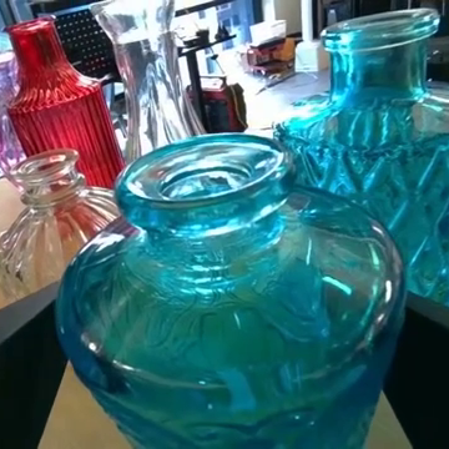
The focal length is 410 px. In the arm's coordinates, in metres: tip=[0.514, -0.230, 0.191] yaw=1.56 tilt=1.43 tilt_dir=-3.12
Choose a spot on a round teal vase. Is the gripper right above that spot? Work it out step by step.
Round teal vase: at (230, 287)
Going straight down, the gripper lands at: (220, 293)
Gap right in the picture ≈ 0.003 m
Gap up in the picture ≈ -0.029 m
Picture right, in the arm's axes = (cos(yaw), sin(yaw)) = (cos(1.56), sin(1.56)) = (0.011, 1.000)
Picture up, in the arm's axes = (-sin(yaw), cos(yaw)) = (-1.000, 0.011)
Move = gap right × picture right + gap up × picture up = 0.003 × (0.011, 1.000) + (-0.029) × (-1.000, 0.011) = (0.029, 0.003) m
Goal = tip + move = (0.514, -0.230) + (0.029, 0.003) = (0.543, -0.227) m
Length of the move = √(0.029² + 0.003²) = 0.029 m
Lined up (within 0.02 m)? 0.029 ≥ 0.02, so no
